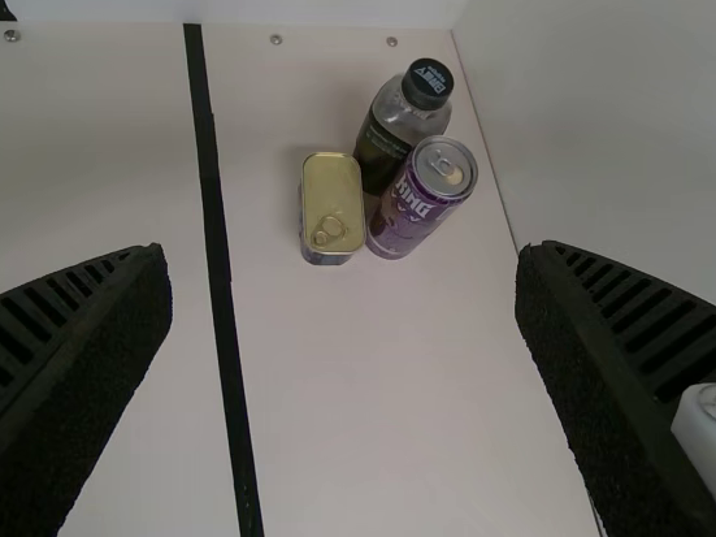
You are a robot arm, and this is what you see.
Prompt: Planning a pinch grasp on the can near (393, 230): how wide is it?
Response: About 5.2 cm.

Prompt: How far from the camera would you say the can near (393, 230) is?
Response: It's roughly 45.7 cm from the lens.

